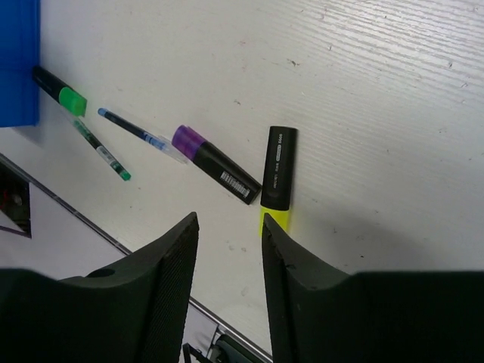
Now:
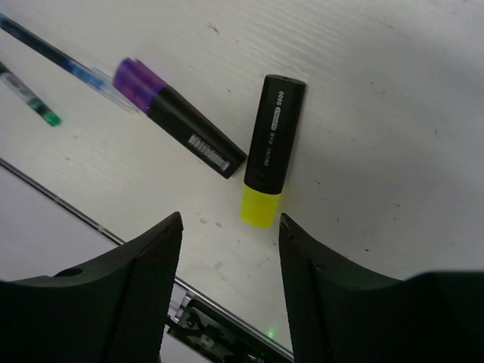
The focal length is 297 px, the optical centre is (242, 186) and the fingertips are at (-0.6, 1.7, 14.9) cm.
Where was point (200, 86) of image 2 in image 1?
[228, 139]
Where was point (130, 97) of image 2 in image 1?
[182, 151]
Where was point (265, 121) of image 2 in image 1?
[272, 156]
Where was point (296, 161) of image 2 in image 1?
[297, 185]
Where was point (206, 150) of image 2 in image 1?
[233, 182]
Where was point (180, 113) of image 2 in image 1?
[214, 157]
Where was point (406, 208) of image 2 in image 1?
[384, 213]
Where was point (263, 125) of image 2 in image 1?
[271, 159]
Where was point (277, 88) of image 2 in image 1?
[278, 132]
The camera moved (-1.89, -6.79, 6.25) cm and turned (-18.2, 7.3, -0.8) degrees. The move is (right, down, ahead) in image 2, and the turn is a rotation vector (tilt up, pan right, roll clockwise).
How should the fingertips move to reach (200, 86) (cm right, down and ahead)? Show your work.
In image 1: (228, 139)
Lens distortion: small
With the camera's turn undone = (228, 139) rotated by (18.2, -7.3, 0.8) degrees = (187, 31)
Parallax in y = 31 - 86 = -55 px
Pixels from centre = 31 - 186 = -155 px
Depth = (focal length * move down - pixels from centre * move ahead) / parallax = (297 * (-6.79) - (-155) * 6.25) / (-55) = (-2016.63 - (-968.75)) / (-55) = -1047.88 / (-55) = 19.1 cm
Right of the camera = (x - centre x) * depth / focal length = (200 - 242) * 19.1 / 297 = -2.7 cm
Down from the camera = (y - centre y) * depth / focal length = (86 - 186) * 19.1 / 297 = -6.4 cm
Offset = (right, down, depth) - fingertips = (-2.7, -6.4, 19.1) - (-0.6, 1.7, 14.9) = (-2.1, -8.1, 4.2) cm
Between the fingers? no
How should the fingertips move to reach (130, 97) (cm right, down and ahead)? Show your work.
In image 1: (182, 151)
Lens distortion: small
With the camera's turn undone = (182, 151) rotated by (18.2, -7.3, 0.8) degrees = (134, 43)
Parallax in y = 43 - 97 = -54 px
Pixels from centre = 43 - 186 = -143 px
Depth = (focal length * move down - pixels from centre * move ahead) / parallax = (297 * (-6.79) - (-143) * 6.25) / (-54) = (-2016.63 - (-893.75)) / (-54) = -1122.88 / (-54) = 20.8 cm
Right of the camera = (x - centre x) * depth / focal length = (130 - 242) * 20.8 / 297 = -7.8 cm
Down from the camera = (y - centre y) * depth / focal length = (97 - 186) * 20.8 / 297 = -6.2 cm
Offset = (right, down, depth) - fingertips = (-7.8, -6.2, 20.8) - (-0.6, 1.7, 14.9) = (-7.2, -7.9, 5.9) cm
Between the fingers? no
